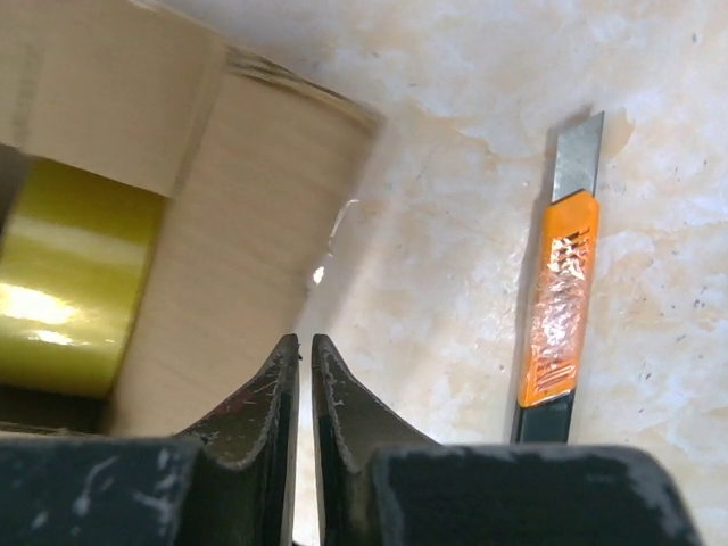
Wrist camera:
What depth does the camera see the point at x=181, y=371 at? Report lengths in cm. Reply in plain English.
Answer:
The distance from the camera to the point at x=181, y=371 is 15.8 centimeters.
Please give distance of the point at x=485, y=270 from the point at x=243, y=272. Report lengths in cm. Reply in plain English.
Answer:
distance from the point at x=485, y=270 to the point at x=243, y=272 is roughly 14.1 centimeters
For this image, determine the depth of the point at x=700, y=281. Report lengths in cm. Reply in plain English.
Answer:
The point at x=700, y=281 is at a depth of 24.0 centimeters.
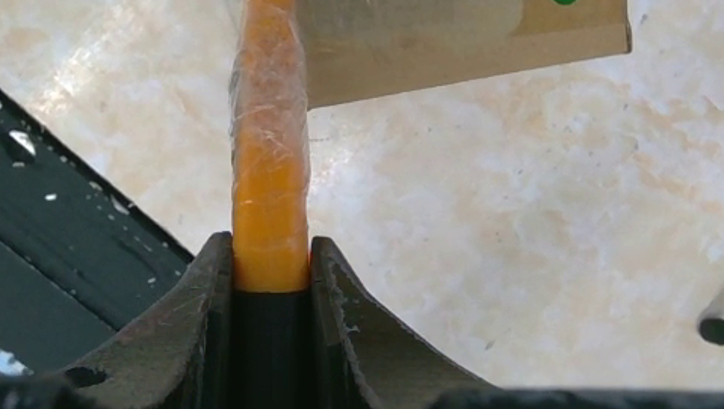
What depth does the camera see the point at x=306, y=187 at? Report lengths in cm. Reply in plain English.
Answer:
The distance from the camera to the point at x=306, y=187 is 13.4 centimeters.
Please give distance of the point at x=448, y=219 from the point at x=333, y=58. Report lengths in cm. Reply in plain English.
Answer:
distance from the point at x=448, y=219 to the point at x=333, y=58 is roughly 25.2 centimeters
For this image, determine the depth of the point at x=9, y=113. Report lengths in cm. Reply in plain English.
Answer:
The point at x=9, y=113 is at a depth of 34.7 centimeters.
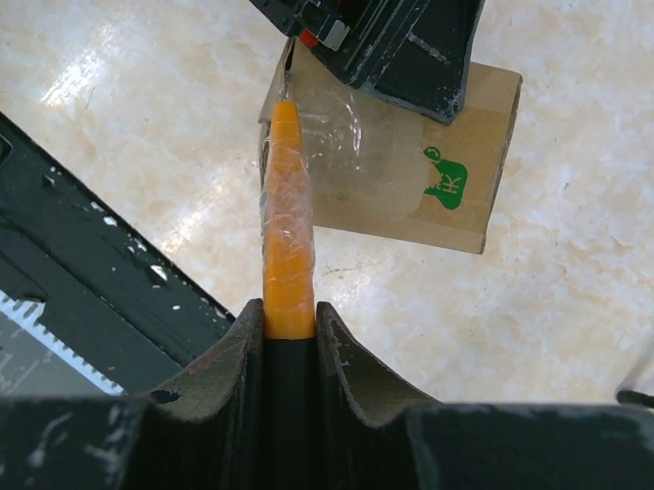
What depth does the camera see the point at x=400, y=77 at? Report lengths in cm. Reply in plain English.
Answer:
The distance from the camera to the point at x=400, y=77 is 18.1 centimeters.
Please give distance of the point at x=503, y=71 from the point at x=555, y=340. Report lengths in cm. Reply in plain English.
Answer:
distance from the point at x=503, y=71 to the point at x=555, y=340 is roughly 32.5 centimeters
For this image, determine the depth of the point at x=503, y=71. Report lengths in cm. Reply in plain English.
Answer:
The point at x=503, y=71 is at a depth of 22.0 centimeters.
